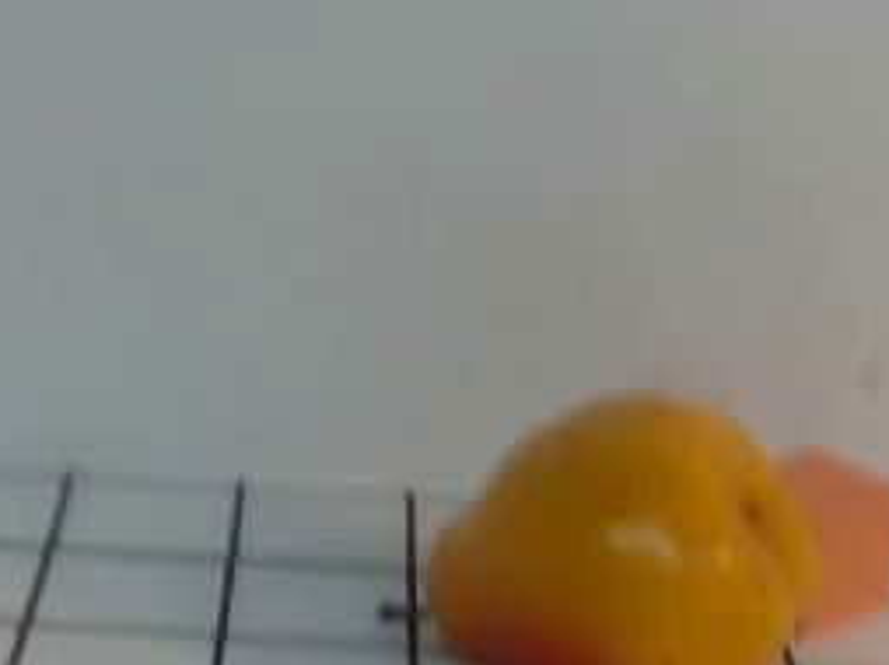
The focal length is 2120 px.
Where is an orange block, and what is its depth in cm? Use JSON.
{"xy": [855, 509], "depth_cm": 56.0}
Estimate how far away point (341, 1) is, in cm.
55.7
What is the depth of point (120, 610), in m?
0.55
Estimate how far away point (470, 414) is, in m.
0.62
